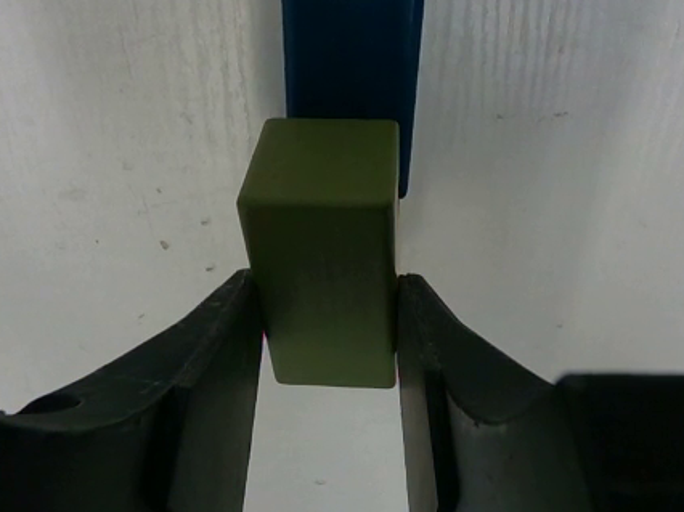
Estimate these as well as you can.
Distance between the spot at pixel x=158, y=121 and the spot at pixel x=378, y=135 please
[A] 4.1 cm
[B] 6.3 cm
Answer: [B]
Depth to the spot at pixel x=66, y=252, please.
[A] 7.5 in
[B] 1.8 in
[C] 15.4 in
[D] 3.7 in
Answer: [A]
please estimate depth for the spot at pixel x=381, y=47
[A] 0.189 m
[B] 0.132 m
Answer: [B]
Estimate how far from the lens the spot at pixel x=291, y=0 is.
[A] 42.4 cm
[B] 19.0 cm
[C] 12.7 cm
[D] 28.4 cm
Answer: [C]
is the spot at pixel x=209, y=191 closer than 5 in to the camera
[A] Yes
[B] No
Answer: [B]
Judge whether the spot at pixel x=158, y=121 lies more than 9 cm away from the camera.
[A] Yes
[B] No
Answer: [A]
